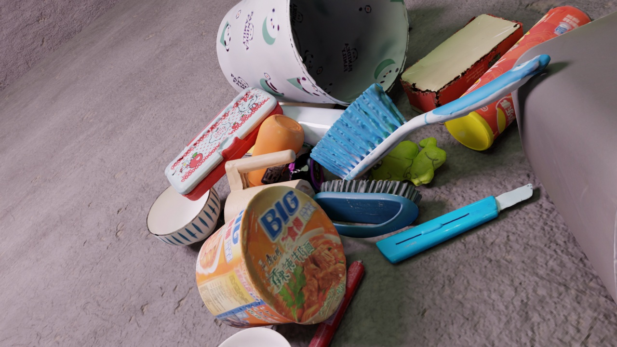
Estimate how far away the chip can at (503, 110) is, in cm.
56.9
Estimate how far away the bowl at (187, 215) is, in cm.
69.6
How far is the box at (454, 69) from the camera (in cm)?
63.5
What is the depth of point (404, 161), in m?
0.573
